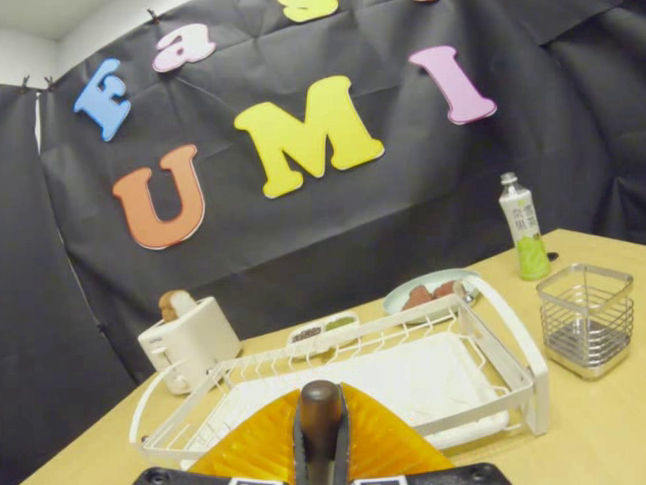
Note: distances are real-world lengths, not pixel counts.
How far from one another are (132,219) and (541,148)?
4.197 feet

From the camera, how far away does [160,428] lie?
277 mm

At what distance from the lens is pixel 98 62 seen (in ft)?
2.75

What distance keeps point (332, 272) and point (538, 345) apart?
2.052 ft

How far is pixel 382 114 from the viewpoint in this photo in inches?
34.48

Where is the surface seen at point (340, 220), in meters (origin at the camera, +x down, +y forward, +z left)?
(-0.071, 0.898, -0.047)

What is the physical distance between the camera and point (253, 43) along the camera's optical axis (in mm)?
861

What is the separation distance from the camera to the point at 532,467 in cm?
15.7

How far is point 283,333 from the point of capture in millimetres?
772

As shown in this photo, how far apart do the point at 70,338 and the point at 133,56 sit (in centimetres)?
111.8

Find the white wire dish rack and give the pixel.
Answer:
(363,372)

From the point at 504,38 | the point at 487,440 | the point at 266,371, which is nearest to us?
the point at 487,440

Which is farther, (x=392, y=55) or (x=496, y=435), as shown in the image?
(x=392, y=55)

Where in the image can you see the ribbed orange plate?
(375, 443)

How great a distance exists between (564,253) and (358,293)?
56.0 cm

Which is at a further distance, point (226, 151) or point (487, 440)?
point (226, 151)

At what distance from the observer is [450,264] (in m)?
0.87

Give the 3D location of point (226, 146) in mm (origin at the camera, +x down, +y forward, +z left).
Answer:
(-325, 899, 282)

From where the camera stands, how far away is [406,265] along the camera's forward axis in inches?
34.86
